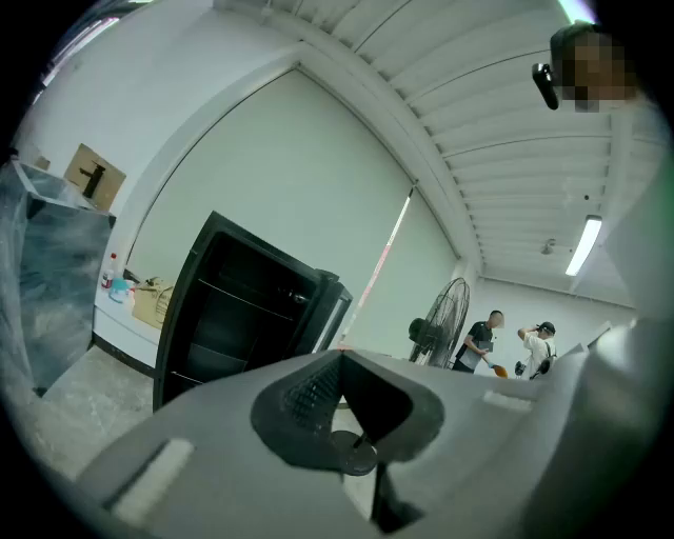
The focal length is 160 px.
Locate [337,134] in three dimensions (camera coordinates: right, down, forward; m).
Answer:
(-0.006, -1.112, 1.075)

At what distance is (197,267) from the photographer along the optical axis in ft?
0.978

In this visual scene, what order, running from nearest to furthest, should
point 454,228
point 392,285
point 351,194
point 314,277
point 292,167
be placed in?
point 314,277 < point 292,167 < point 351,194 < point 392,285 < point 454,228

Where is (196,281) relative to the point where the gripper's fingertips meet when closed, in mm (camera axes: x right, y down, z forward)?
(-369, -22, 216)

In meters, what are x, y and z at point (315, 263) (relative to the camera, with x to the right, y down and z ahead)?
(-0.162, -0.040, 1.119)

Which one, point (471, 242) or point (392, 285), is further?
point (471, 242)

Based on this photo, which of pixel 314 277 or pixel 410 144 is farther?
pixel 410 144

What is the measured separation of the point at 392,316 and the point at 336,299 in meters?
1.365

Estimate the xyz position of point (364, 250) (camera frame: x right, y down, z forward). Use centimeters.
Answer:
(22.5, -16.3, 132.2)

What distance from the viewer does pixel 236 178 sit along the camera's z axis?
0.798 metres

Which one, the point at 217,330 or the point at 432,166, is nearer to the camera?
the point at 217,330

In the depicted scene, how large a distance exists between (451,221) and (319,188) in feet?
6.077

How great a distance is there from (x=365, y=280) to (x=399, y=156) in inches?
53.21

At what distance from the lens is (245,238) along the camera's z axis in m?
0.346

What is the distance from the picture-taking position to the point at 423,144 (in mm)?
1220

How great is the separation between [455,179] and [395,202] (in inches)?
35.11

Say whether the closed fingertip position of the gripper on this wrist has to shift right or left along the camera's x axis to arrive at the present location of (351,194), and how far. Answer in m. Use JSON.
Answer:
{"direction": "right", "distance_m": 0.096}

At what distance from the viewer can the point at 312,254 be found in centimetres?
110.0

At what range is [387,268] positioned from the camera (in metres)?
1.476

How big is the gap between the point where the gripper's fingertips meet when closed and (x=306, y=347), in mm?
355

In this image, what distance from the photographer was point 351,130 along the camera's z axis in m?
1.130

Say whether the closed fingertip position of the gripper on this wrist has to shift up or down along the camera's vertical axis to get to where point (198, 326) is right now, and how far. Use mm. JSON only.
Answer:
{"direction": "down", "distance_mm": 187}

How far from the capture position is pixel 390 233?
145.1cm

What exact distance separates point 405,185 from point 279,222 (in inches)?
53.76

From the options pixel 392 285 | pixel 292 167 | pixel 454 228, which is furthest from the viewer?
pixel 454 228

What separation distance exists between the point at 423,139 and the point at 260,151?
1468 mm

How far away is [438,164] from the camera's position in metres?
1.334
